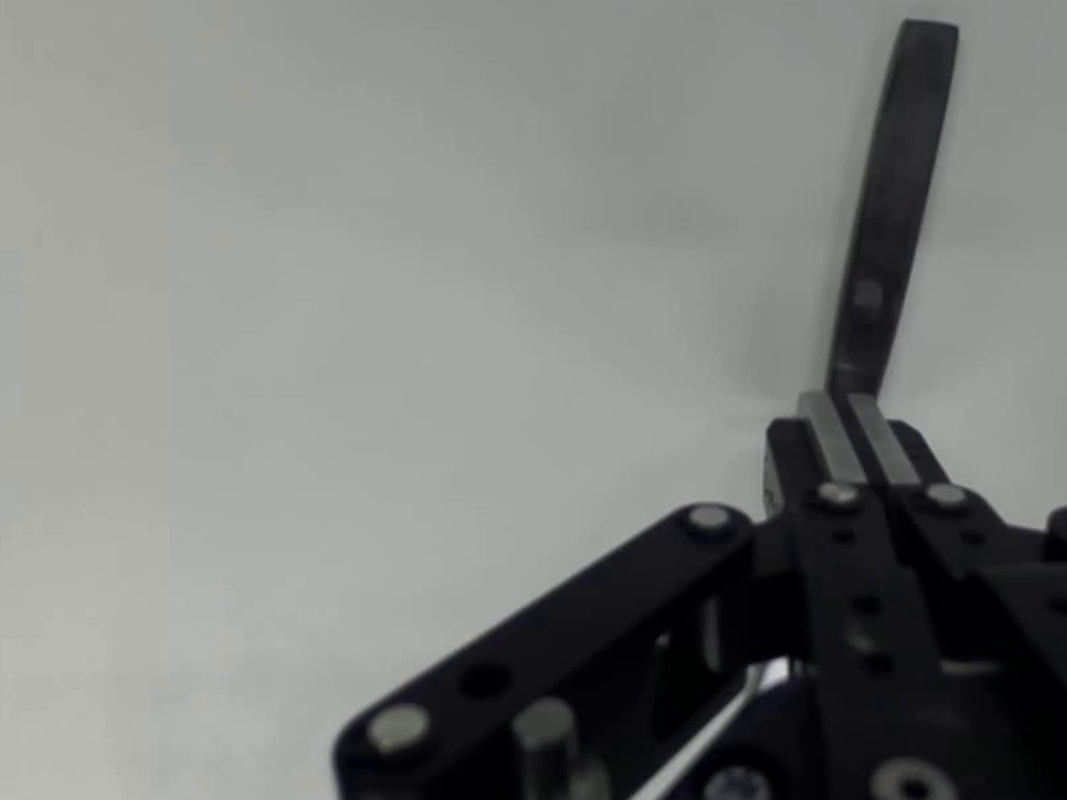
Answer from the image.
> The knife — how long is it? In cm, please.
6.6 cm
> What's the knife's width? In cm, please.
1.2 cm
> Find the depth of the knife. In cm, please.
15.8 cm
